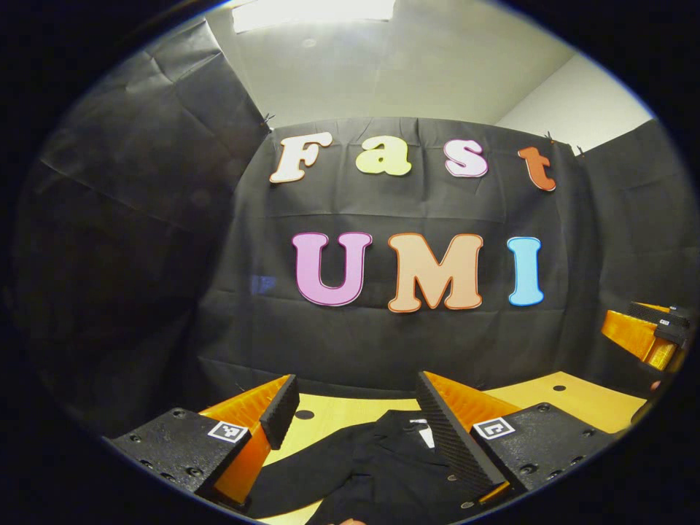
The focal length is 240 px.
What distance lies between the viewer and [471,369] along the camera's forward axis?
25.91 inches

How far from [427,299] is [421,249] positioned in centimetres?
19.2

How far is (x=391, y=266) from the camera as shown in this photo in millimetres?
771

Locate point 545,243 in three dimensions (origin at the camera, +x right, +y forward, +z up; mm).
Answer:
(764, 661, 90)

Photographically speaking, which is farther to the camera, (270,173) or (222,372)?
(270,173)

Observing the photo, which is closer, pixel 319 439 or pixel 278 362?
pixel 319 439

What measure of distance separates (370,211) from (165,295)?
79.0 cm

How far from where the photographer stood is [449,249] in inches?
29.14

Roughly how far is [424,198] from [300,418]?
0.89 meters

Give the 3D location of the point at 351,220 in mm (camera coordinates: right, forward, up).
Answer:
(3, 834, 174)

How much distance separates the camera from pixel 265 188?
37.09 inches

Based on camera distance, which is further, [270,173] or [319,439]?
[270,173]

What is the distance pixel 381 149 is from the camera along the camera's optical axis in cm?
86.6

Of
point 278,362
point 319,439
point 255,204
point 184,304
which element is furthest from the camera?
point 255,204

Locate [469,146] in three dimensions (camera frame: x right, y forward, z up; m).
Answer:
(0.511, 0.779, 0.573)

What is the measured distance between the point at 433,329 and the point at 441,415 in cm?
69.2

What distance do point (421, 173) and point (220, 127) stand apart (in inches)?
31.90

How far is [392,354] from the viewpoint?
722mm

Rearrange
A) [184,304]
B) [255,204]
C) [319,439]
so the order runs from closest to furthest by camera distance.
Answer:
[319,439] → [184,304] → [255,204]

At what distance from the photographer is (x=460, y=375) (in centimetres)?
66.3

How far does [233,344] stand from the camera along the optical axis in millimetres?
795

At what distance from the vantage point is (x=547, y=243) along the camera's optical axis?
659 mm

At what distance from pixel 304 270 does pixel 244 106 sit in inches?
33.59
